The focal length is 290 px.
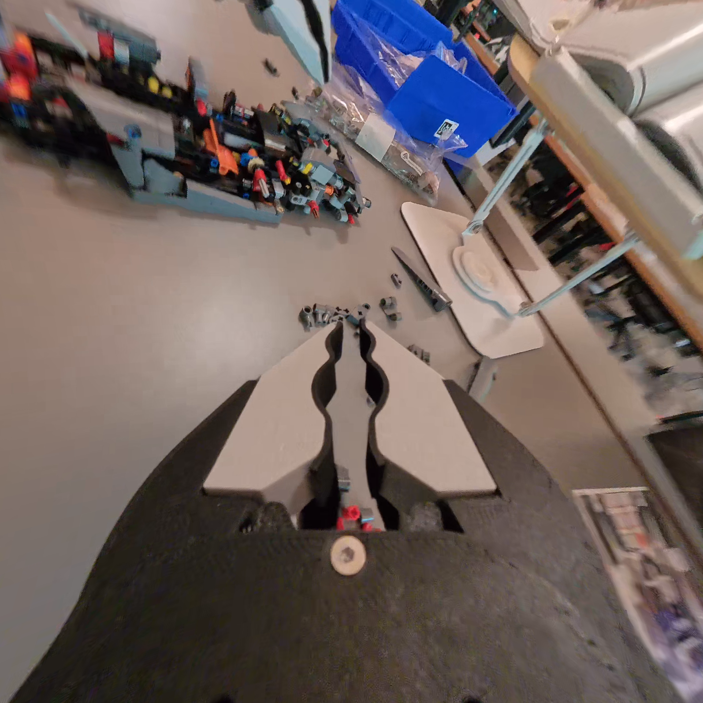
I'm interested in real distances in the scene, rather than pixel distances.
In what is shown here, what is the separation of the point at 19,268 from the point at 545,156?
205.7cm

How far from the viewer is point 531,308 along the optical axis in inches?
13.79

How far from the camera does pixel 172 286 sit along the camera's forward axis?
0.182m

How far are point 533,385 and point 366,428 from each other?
23.5 cm

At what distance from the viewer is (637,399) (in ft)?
1.538

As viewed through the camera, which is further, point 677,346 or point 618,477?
point 677,346

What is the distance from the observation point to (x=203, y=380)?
167mm

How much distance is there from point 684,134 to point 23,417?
410 mm

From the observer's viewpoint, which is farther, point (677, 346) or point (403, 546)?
point (677, 346)

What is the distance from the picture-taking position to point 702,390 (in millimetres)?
3545

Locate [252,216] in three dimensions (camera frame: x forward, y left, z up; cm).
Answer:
(23.5, 7.9, 10.7)

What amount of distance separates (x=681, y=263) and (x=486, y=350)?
15.2 centimetres

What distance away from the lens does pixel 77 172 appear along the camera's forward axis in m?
0.184

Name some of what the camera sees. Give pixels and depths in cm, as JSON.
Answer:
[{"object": "table", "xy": [114, 342], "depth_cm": 15.4}]

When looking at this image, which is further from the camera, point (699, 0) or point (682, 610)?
point (682, 610)

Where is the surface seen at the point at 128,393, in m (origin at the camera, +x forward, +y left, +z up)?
(0.147, 0.111, -0.021)

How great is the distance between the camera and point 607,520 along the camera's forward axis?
28.7cm

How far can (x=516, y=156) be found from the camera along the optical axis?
1.031 feet
